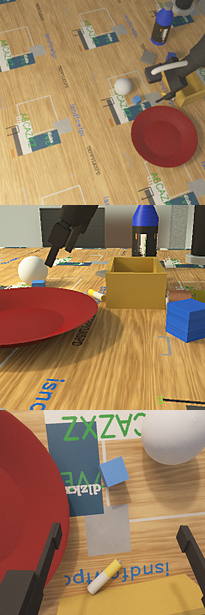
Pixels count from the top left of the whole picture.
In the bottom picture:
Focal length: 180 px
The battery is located 8.4 cm from the end effector's fingertips.
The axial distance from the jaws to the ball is 4.9 cm.
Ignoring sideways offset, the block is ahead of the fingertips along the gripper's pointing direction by 5.9 cm.
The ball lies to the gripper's right.
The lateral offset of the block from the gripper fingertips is 0.3 cm left.
